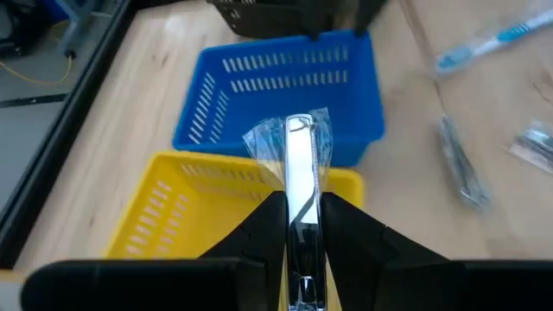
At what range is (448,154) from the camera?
22.2 centimetres

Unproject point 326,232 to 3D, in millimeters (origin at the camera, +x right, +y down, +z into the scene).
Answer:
(16, 25, 94)

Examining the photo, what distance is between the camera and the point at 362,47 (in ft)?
0.768

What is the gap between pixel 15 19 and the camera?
6.919 feet

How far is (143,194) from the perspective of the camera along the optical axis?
197 millimetres

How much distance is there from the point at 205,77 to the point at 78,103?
18.5 centimetres

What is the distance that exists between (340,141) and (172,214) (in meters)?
0.141

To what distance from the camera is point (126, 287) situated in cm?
3.5

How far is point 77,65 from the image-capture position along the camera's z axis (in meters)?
1.970

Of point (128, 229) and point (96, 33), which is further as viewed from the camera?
point (96, 33)

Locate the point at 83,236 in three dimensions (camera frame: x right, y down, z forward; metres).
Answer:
(-0.178, 0.071, 0.252)

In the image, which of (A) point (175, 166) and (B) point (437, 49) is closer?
(A) point (175, 166)

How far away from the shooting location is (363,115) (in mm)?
224

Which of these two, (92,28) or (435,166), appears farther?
(92,28)

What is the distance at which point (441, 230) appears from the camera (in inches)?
7.76

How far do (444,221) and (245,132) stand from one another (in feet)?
0.596

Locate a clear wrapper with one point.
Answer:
[298, 147]

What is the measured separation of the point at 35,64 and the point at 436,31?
2733 millimetres
